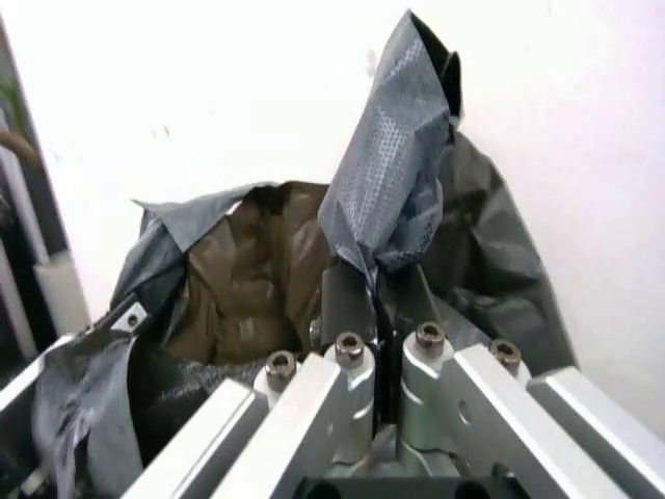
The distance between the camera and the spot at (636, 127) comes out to thirty-nine centimetres.
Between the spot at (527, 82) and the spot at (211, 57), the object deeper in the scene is the spot at (211, 57).
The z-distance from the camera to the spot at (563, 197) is forty-three centimetres.
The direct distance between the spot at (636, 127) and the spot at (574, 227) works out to ten centimetres.
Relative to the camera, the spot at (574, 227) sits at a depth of forty-three centimetres.
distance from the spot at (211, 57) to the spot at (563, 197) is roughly fifty-four centimetres
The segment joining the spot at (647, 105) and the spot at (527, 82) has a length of thirteen centimetres.
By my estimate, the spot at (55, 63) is sixty-four centimetres from the camera.
